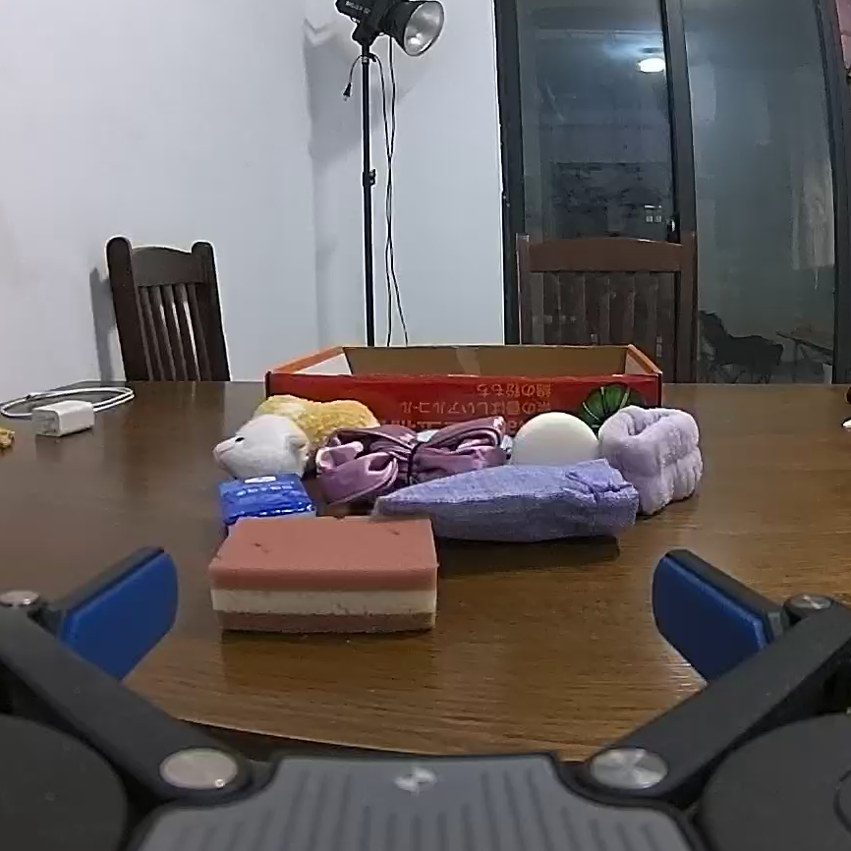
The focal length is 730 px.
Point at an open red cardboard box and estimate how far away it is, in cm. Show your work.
Position in the image: (466, 387)
Edges: (265, 389), (661, 384)
Size in the image = √((661 − 265)² + (389 − 384)²) = 396 px
True size ≈ 32.9 cm
Depth = focal length × true size / size in the image = 730 × 32.9 / 396 = 60.6 cm
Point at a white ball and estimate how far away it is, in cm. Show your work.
Position in the image: (554, 438)
Edges: (513, 438), (596, 438)
Size in the image = 596 − 513 = 83 px
True size ≈ 5.4 cm
Depth = focal length × true size / size in the image = 730 × 5.4 / 83 = 47.5 cm
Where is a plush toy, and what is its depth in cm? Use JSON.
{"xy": [279, 441], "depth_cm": 50.3}
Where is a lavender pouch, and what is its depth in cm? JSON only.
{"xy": [515, 505], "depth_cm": 37.9}
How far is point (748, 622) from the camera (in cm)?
9.9
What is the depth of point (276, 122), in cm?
199.0
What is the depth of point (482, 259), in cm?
228.3
